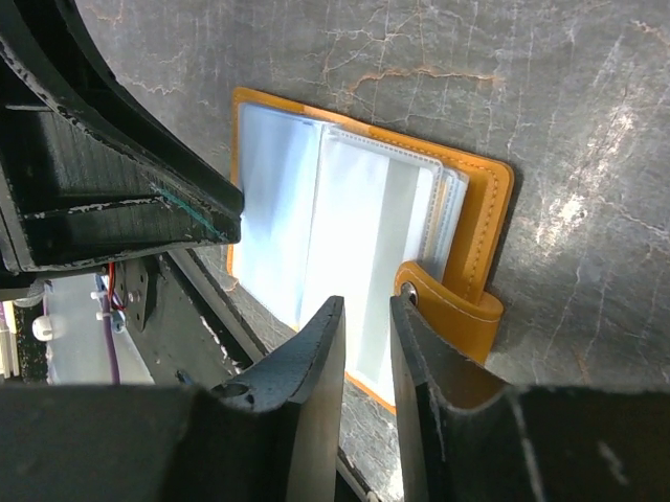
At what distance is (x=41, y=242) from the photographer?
182 millimetres

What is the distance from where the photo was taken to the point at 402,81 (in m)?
0.157

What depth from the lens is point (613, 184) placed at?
0.359 ft

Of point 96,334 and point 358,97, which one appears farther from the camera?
point 96,334

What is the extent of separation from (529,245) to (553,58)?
0.052 meters

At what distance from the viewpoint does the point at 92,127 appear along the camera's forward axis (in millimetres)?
167

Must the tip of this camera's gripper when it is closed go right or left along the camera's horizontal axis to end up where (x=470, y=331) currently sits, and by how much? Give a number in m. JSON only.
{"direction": "right", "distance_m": 0.030}

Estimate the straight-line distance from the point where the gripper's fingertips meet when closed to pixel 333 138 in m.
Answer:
0.067

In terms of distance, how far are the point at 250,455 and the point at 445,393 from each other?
0.109ft

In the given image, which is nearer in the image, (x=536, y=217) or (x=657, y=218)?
(x=657, y=218)

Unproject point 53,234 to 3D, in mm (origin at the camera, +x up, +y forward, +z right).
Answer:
(6, 189, -112)

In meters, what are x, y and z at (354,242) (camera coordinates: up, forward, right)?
(0.003, 0.174, 0.008)

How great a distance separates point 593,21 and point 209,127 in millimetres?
212

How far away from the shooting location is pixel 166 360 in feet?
1.186

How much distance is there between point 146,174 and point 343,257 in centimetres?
8.6

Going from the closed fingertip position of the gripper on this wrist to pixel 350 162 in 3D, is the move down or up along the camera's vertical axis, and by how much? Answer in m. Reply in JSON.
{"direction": "up", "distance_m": 0.051}

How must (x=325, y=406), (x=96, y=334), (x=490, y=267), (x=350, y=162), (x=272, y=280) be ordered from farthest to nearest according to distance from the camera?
(x=96, y=334)
(x=272, y=280)
(x=350, y=162)
(x=490, y=267)
(x=325, y=406)

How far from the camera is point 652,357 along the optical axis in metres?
0.107

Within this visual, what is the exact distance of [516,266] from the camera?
0.436 feet

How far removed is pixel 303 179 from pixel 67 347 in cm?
63.7

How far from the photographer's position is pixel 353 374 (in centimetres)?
18.5

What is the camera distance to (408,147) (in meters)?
0.154

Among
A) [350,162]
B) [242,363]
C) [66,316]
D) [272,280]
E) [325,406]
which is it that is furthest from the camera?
[66,316]

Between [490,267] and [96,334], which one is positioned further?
[96,334]

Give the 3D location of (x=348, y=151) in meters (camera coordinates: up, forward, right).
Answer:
(0.037, 0.169, 0.005)

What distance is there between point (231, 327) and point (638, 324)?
0.233 meters

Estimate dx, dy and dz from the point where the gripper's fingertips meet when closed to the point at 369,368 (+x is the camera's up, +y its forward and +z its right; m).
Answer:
(-0.029, 0.028, 0.003)
